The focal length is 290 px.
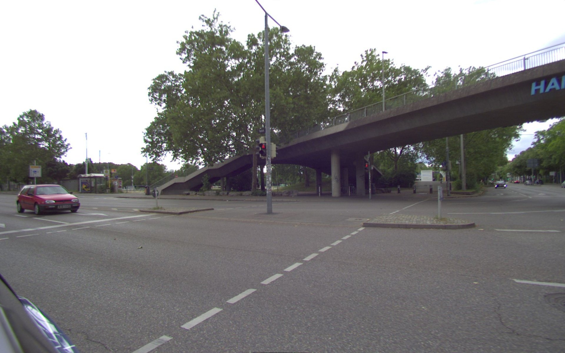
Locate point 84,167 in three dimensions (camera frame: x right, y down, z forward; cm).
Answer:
(-3070, -117, 4668)

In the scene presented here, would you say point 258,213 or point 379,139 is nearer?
point 258,213

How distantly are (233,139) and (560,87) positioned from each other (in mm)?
20899

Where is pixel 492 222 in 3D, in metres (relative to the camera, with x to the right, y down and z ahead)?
(6.77, 1.45, 9.29)

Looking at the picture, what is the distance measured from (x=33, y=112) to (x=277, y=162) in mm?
49213

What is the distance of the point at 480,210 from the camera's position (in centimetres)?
1343

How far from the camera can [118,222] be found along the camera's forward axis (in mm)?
11137

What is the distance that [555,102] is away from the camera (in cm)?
1510

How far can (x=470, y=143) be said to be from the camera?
1336 inches

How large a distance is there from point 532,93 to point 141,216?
1956 cm

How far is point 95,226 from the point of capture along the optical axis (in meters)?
10.2

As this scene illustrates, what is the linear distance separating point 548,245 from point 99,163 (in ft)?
173

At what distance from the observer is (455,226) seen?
8.04 meters

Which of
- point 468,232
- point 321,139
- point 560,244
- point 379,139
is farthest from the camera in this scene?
point 321,139

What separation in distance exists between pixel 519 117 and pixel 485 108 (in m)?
3.77

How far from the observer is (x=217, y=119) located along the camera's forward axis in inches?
1128

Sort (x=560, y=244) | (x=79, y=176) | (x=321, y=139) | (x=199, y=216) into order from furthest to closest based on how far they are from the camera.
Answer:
(x=79, y=176)
(x=321, y=139)
(x=199, y=216)
(x=560, y=244)

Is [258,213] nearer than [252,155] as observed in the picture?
Yes

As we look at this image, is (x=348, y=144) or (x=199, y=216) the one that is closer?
(x=199, y=216)

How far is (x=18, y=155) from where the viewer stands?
52.3 meters

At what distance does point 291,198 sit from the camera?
1027 inches

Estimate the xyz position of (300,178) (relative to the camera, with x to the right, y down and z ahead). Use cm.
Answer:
(508, 71, 6589)

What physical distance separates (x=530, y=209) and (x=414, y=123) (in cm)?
811
